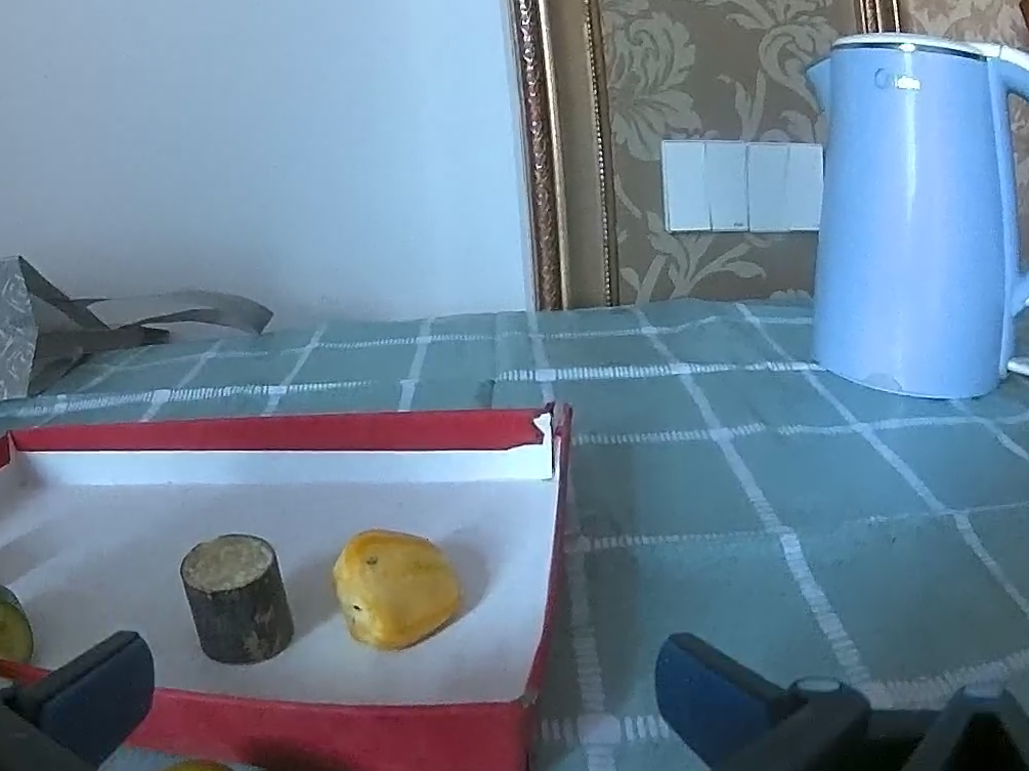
[request] From the camera's view, which of the two is not the rightmost: the blue kettle or the dark cylinder @ [230, 577]?
[reply] the dark cylinder
[request] Tapping the blue kettle on its right side as the camera sees it: will that move the blue kettle away from the dark cylinder @ [230, 577]?
[reply] no
[request] Looking from the bottom of the picture upward, is the dark cylinder @ [230, 577] seen earlier than the blue kettle?
[reply] yes
[request] If a flash went off at the camera, which object would its light reach last, the dark cylinder @ [230, 577] or the blue kettle?
[reply] the blue kettle
[request] Is `depth(the blue kettle) - depth(the dark cylinder @ [230, 577])` negative or positive?
[reply] positive
